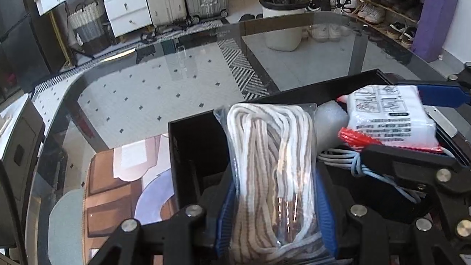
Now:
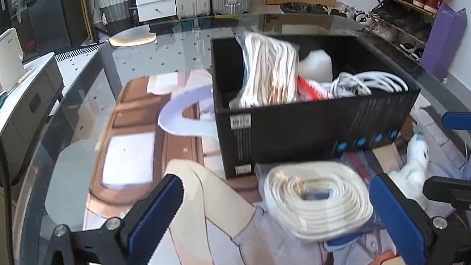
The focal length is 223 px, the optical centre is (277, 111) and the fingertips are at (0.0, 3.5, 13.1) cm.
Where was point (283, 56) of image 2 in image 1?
[292, 137]
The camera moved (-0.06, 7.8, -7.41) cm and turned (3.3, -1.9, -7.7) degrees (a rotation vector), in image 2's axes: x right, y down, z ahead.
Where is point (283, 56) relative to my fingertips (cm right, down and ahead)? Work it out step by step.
In image 1: (292, 137)
Lens distortion: small
Without the rotation = (292, 137) rotated by (-3.3, 1.9, 7.7) degrees = (295, 152)
Disparity in y = 152 - 56 = 96 px
Pixels from centre = 152 - 111 = 41 px
Depth = (focal length * move down - pixels from centre * move ahead) / disparity = (223 * 7.8 - 41 * (-7.41)) / 96 = (1739.4 - (-303.81)) / 96 = 2043.21 / 96 = 21.3 cm
Right of the camera = (x - centre x) * depth / focal length = (283 - 277) * 21.3 / 223 = 0.6 cm
Down from the camera = (y - centre y) * depth / focal length = (56 - 111) * 21.3 / 223 = -5.3 cm
From the fingertips = (right, down, depth) - fingertips = (0.6, -5.3, 21.3) - (0.0, 3.5, 13.1) = (0.6, -8.8, 8.2) cm
Would closing now pinch that exact spot? no
